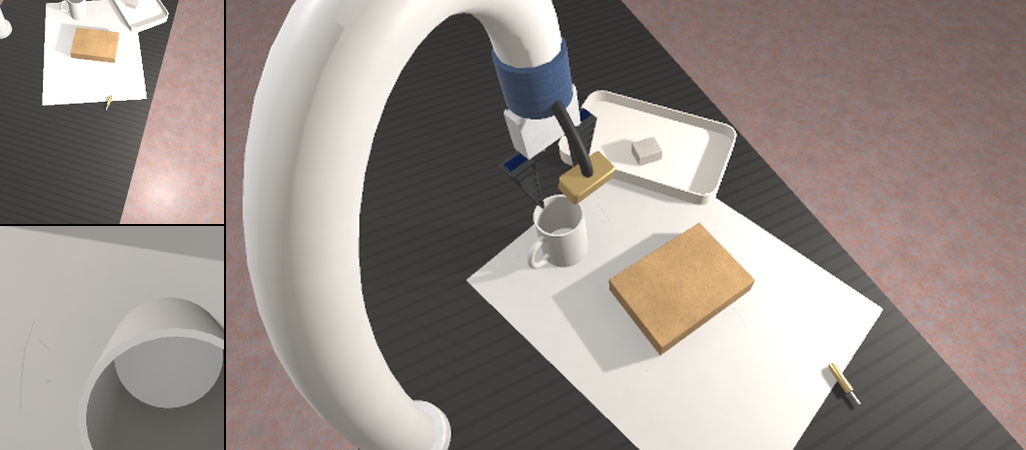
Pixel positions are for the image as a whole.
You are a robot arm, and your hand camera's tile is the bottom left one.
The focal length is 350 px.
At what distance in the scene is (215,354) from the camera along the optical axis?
8.20 inches

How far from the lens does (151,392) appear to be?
21.9cm

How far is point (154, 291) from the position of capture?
0.209 meters

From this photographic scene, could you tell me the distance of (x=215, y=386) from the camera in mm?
208

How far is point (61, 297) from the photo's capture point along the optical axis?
0.711 feet

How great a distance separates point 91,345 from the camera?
0.221 m

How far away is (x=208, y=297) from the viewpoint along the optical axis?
20.5cm
